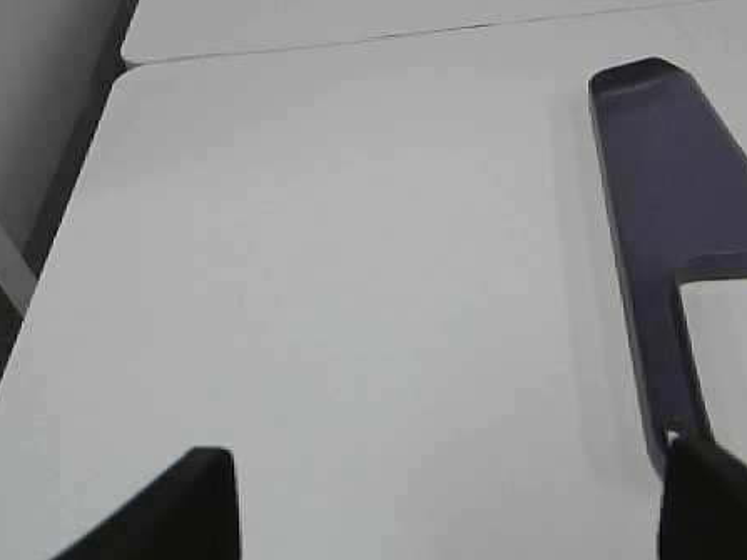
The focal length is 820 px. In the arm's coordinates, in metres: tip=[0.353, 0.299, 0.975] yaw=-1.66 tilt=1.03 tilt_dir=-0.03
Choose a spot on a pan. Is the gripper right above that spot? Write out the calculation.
Pan: at (689, 194)
Where the gripper would land: below the image
Error right in the image ≈ 0.140 m
Error up in the image ≈ 0.324 m
Image right, in the arm's axes = (cos(yaw), sin(yaw)) = (cos(-1.66), sin(-1.66)) = (-0.089, -0.996)
Image up, in the arm's axes = (-sin(yaw), cos(yaw)) = (0.996, -0.089)
Move = error right × image right + error up × image up = 0.140 × (-0.089, -0.996) + 0.324 × (0.996, -0.089) = (0.310, -0.168) m
Target = tip + move = (0.353, 0.299) + (0.310, -0.168) = (0.663, 0.131) m
Distance to move = √(0.310² + (-0.168)²) = 0.353 m
Lined up (within 0.02 m)? 0.353 ≥ 0.02, so no
